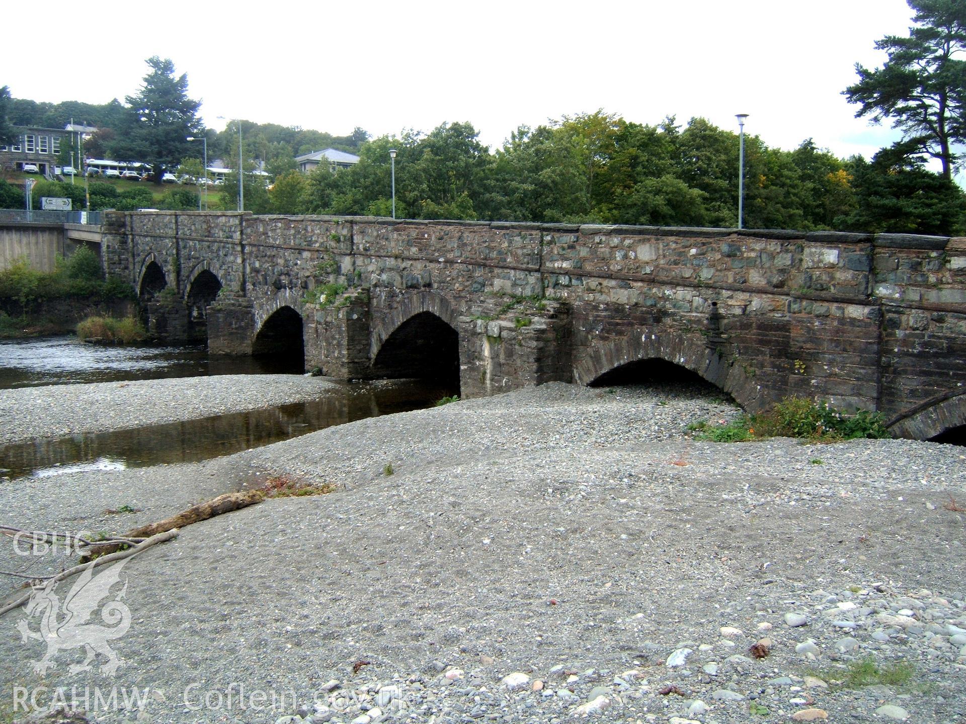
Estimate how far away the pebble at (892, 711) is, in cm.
395.7
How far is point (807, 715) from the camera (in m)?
4.000
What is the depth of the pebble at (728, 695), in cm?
425.4
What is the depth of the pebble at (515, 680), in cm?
468.4
